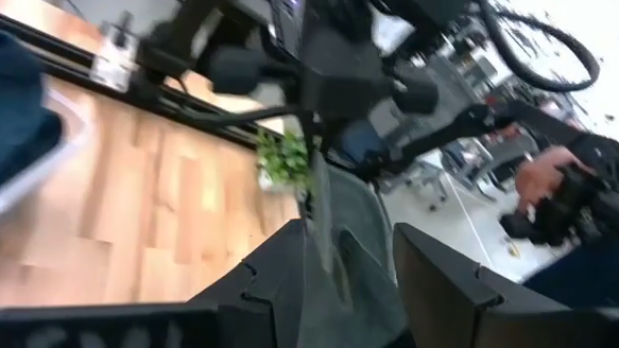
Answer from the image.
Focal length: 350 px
Would you say the blue fabric located at (20, 126) is less than 100 cm from the gripper's fingertips? Yes or no?

Yes.

